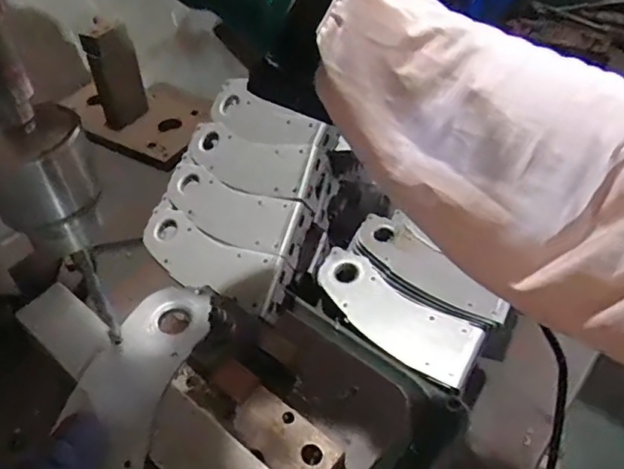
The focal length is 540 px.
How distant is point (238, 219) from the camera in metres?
0.554

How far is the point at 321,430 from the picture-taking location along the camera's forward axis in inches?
16.63

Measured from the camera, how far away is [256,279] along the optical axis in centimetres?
51.9

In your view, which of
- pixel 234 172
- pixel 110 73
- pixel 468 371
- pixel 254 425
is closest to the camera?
pixel 254 425

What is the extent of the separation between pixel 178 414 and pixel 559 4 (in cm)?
106.2

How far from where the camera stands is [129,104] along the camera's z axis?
819 millimetres

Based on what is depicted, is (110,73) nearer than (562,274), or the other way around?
(562,274)

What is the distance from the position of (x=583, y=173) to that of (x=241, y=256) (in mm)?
335

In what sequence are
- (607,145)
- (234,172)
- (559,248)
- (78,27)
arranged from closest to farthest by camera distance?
(607,145) → (559,248) → (234,172) → (78,27)

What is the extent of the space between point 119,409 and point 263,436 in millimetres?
124

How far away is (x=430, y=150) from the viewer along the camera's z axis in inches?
11.29

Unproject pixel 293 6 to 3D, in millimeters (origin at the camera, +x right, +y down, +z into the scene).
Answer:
(-10, -120, 278)

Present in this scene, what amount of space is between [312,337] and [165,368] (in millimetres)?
173

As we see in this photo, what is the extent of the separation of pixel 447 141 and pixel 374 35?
0.215 ft

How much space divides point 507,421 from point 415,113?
35.0 cm

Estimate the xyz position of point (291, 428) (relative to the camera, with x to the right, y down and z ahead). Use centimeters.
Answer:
(-1.7, 14.4, 40.7)

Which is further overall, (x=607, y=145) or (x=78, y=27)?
(x=78, y=27)

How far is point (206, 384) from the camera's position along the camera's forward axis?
43.2 cm

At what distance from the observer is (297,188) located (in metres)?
0.542

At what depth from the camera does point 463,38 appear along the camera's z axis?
10.78 inches

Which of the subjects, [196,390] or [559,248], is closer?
[559,248]

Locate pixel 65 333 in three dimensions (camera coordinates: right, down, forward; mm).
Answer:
(-165, 66, 341)

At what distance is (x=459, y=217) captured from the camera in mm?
293
